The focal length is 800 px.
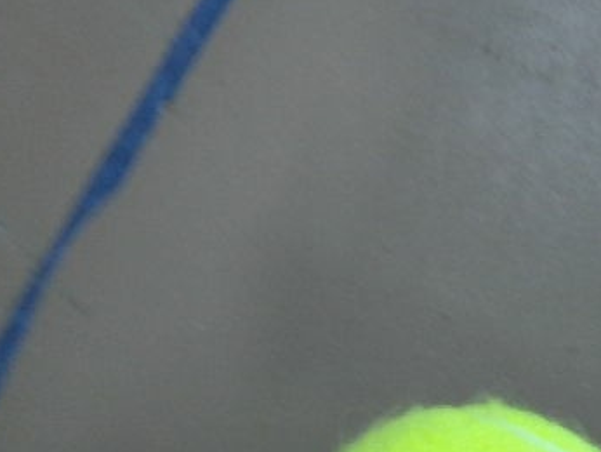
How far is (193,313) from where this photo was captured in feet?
0.86

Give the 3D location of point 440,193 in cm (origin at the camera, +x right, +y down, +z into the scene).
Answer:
(4.6, -1.1, 26.2)

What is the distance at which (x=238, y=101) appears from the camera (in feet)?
0.90

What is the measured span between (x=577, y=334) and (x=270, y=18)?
148 mm

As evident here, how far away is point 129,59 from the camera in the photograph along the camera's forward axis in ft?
0.91

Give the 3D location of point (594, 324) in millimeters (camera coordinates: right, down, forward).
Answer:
(95, 32, 251)

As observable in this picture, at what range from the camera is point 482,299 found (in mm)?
255

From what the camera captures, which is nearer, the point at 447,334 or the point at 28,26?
the point at 447,334

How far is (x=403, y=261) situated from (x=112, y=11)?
130 mm

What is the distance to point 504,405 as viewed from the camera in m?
0.25

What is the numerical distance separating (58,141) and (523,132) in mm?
154

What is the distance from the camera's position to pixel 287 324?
10.18 inches

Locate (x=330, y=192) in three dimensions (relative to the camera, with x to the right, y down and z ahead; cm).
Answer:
(1.0, -1.1, 26.5)

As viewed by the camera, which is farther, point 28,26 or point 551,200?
point 28,26

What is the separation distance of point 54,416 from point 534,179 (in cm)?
17.0

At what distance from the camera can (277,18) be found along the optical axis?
0.909ft

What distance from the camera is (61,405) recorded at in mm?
259

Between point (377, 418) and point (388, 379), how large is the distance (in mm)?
12

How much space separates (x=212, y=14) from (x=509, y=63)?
0.10 metres

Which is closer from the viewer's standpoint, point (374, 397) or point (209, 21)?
point (374, 397)

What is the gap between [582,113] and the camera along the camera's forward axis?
0.26 meters
